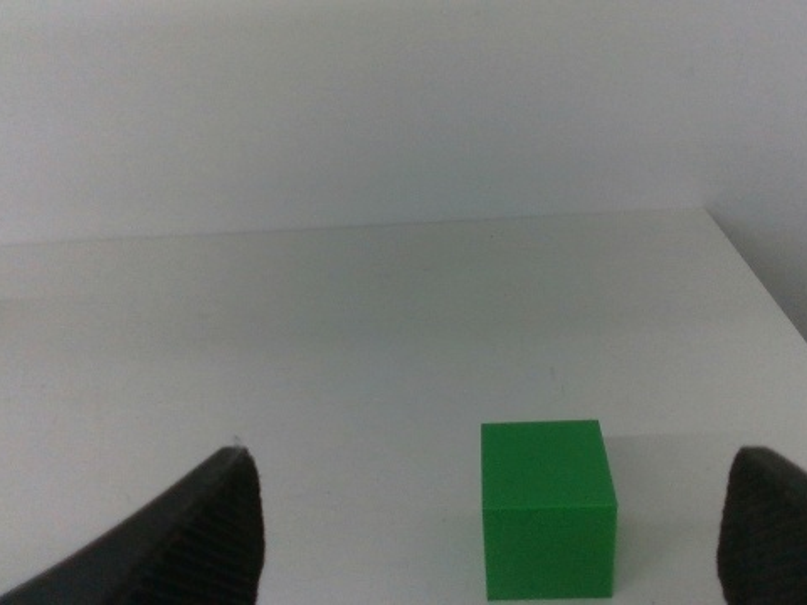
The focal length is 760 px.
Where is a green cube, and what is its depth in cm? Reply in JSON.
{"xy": [545, 484], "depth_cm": 29.6}
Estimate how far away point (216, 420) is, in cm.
42.8
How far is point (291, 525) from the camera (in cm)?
36.1
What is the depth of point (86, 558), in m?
0.083
